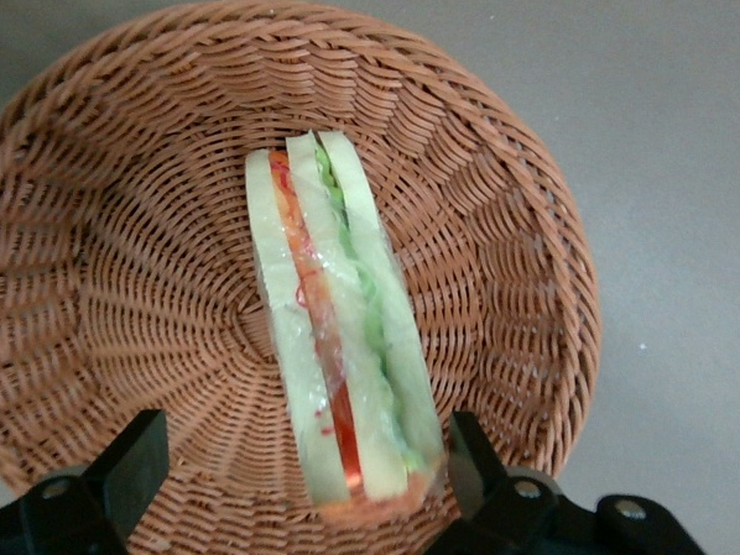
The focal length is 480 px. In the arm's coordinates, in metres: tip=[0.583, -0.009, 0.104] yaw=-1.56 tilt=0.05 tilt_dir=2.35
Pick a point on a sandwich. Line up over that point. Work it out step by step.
Sandwich: pixel (332, 283)
Spot straight below the gripper: (311, 418)
Gap right in the picture ≈ 0.006 m
Gap up in the picture ≈ 0.045 m
Picture right, in the arm's axes = (cos(yaw), sin(yaw)) = (cos(-1.56), sin(-1.56)) = (0.011, -1.000)
Picture up, in the arm's axes = (-sin(yaw), cos(yaw)) = (1.000, 0.011)
Move = gap right × picture right + gap up × picture up = 0.006 × (0.011, -1.000) + 0.045 × (1.000, 0.011) = (0.045, -0.006) m
Target = tip + move = (0.583, -0.009) + (0.045, -0.006) = (0.628, -0.015) m
Distance to move = √(0.045² + (-0.006)²) = 0.045 m
Already lined up (within 0.02 m)? 0.045 ≥ 0.02, so no
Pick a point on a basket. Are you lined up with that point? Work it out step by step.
Basket: pixel (103, 300)
Spot straight below the gripper: (311, 418)
Gap right in the picture ≈ -0.120 m
Gap up in the picture ≈ 0.016 m
Picture right, in the arm's axes = (cos(yaw), sin(yaw)) = (cos(-1.56), sin(-1.56)) = (0.011, -1.000)
Picture up, in the arm's axes = (-sin(yaw), cos(yaw)) = (1.000, 0.011)
Move = gap right × picture right + gap up × picture up = -0.120 × (0.011, -1.000) + 0.016 × (1.000, 0.011) = (0.015, 0.120) m
Target = tip + move = (0.583, -0.009) + (0.015, 0.120) = (0.598, 0.111) m
Distance to move = √(0.015² + 0.120²) = 0.121 m
Lined up (within 0.02 m)? 0.121 ≥ 0.02, so no
